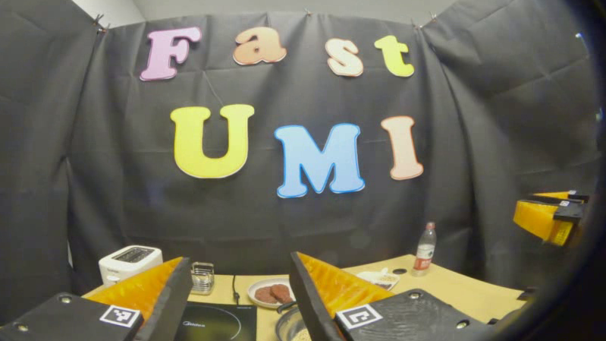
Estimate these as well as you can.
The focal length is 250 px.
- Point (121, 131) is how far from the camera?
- The distance from the camera to point (121, 131) is 0.821 meters.
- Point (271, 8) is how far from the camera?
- The distance from the camera to point (271, 8) is 1.994 meters.
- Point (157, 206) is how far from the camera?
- The distance from the camera to point (157, 206) is 0.845 meters.
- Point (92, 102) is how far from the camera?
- The distance from the camera to point (92, 102) is 0.776 meters.
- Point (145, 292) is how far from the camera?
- The distance from the camera to point (145, 292) is 0.093 meters.
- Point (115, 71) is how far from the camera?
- The distance from the camera to point (115, 71) is 0.835 meters.
